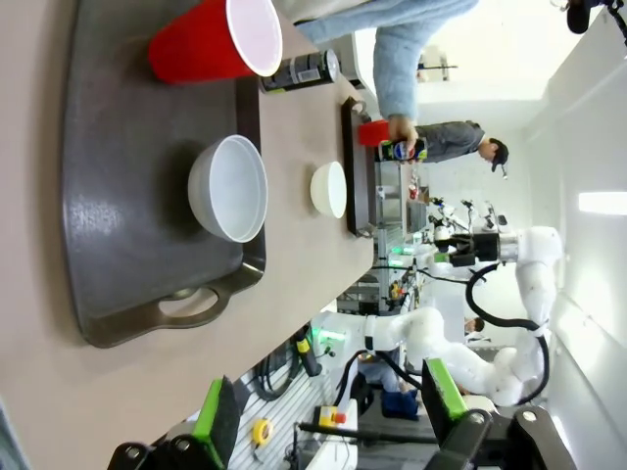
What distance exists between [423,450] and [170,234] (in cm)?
300.1

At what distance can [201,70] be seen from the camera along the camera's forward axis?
0.282 m

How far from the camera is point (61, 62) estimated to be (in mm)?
201

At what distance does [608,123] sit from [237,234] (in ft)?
9.994

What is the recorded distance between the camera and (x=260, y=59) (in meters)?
0.299

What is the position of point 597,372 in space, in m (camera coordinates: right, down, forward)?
(2.382, 1.110, 2.145)

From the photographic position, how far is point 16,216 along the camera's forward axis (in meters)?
0.181

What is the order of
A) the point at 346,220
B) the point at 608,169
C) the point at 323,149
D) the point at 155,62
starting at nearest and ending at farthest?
the point at 155,62 < the point at 323,149 < the point at 346,220 < the point at 608,169

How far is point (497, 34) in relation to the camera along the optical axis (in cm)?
338.5

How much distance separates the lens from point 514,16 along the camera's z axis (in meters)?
3.077

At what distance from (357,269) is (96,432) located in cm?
87.9

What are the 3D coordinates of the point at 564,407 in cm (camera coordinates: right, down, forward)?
(255.9, 170.4, 267.8)

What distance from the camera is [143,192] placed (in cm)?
29.9

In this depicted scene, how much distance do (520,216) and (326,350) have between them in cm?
428.0

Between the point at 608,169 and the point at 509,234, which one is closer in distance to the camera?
the point at 509,234

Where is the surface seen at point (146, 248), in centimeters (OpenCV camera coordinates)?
(-15.4, 0.7, 30.3)

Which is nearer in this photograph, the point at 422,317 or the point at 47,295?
the point at 47,295

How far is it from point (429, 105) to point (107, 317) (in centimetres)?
450.2

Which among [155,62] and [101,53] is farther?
[155,62]

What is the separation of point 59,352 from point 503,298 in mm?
4619

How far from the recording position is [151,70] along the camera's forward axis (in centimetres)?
29.3

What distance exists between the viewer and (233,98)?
1.424ft

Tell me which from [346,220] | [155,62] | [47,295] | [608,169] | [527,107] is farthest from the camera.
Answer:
[527,107]
